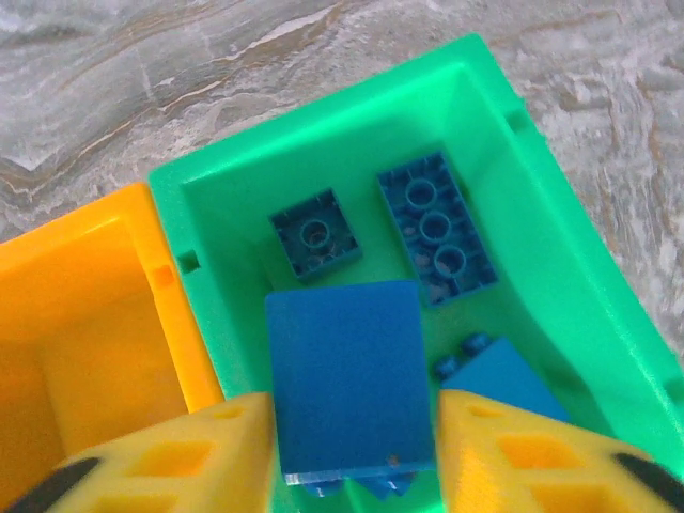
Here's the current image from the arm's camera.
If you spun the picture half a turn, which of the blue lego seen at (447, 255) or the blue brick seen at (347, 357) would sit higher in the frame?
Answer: the blue brick
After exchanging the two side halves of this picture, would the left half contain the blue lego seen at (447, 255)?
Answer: yes
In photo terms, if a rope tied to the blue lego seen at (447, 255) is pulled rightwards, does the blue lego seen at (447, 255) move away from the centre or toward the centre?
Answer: away from the centre
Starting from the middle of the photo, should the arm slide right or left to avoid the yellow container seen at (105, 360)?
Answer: right
